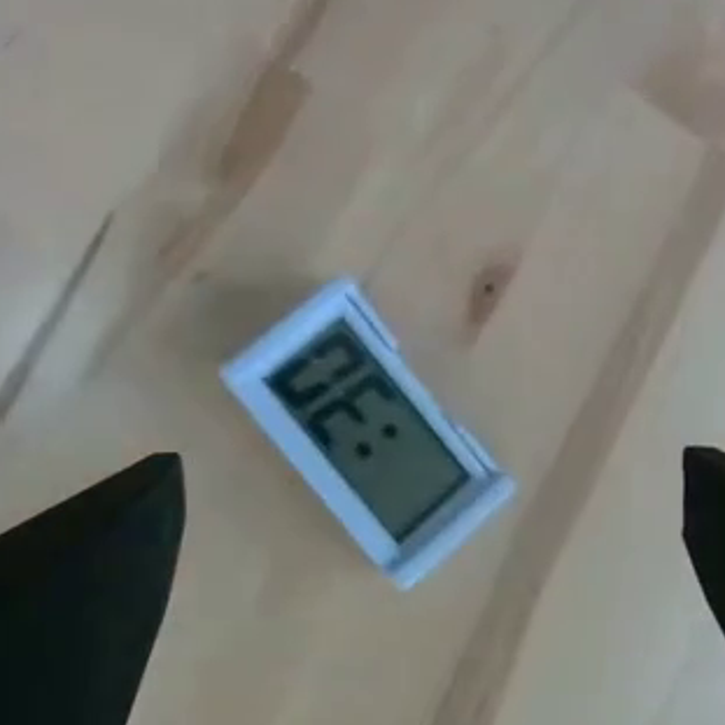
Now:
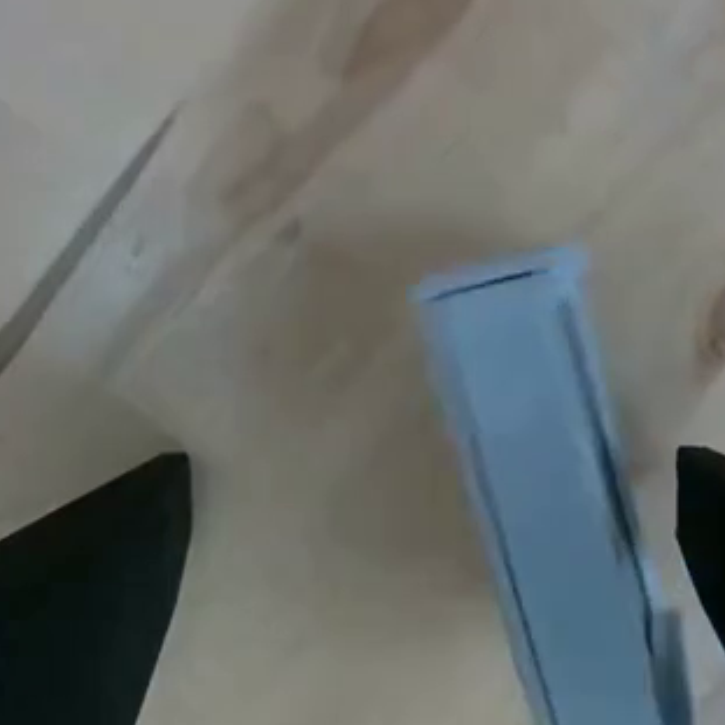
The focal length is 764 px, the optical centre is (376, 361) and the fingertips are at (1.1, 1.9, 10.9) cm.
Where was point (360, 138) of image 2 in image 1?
[234, 216]
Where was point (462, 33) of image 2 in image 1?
[288, 146]
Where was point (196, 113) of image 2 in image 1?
[125, 214]
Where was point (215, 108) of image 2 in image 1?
[137, 210]
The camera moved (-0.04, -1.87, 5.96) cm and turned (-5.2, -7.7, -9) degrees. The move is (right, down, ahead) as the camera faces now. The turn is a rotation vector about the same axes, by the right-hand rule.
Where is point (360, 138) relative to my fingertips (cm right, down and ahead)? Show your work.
Match in image 1: (234, 216)
Lens distortion: small
Corrected for the turn = (234, 216) rotated by (5.2, 7.7, 9) degrees = (366, 133)
Shift in x = 366 − 360 = 6 px, too small to triangulate
Depth ≈ 10.4 cm
Right of the camera = (x − centre x) × depth ÷ focal length = (360 − 376) × 10.4 ÷ 764 = -0.2 cm
Down from the camera = (y − centre y) × depth ÷ focal length = (138 − 361) × 10.4 ÷ 764 = -3.0 cm
Offset = (right, down, depth) − fingertips = (-0.2, -3.0, 10.4) − (1.1, 1.9, 10.9) = (-1.3, -4.9, -0.5) cm
Between the fingers? no
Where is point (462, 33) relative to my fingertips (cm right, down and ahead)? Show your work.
Match in image 1: (288, 146)
Lens distortion: small
Corrected for the turn = (288, 146) rotated by (5.2, 7.7, 9) degrees = (431, 67)
Shift in y = 67 − 33 = 34 px
Pixels from centre = 67 − 361 = -294 px
Depth = (focal length × move down − pixels from centre × move ahead) ÷ shift = (764 × (-1.87) − (-294) × 5.96) ÷ 34 = (-1428.68 − (-1752.24)) ÷ 34 = 323.56 ÷ 34 = 9.5 cm
Right of the camera = (x − centre x) × depth ÷ focal length = (462 − 376) × 9.5 ÷ 764 = 1.1 cm
Down from the camera = (y − centre y) × depth ÷ focal length = (33 − 361) × 9.5 ÷ 764 = -4.1 cm
Offset = (right, down, depth) − fingertips = (1.1, -4.1, 9.5) − (1.1, 1.9, 10.9) = (0.0, -6.0, -1.4) cm
Between the fingers? no
